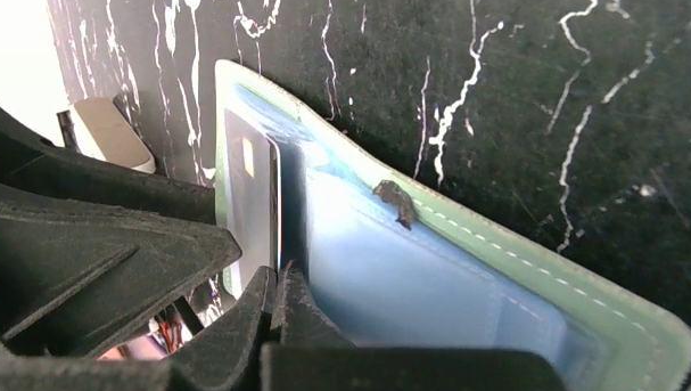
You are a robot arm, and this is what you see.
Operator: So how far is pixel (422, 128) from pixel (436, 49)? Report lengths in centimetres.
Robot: 1.7 centimetres
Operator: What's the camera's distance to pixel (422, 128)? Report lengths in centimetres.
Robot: 11.0 centimetres
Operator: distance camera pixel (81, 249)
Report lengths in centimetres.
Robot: 15.3 centimetres
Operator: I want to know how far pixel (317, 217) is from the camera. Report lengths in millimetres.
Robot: 145 millimetres
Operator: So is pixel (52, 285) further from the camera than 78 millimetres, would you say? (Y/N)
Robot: Y
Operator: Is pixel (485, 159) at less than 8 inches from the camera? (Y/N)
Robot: Y
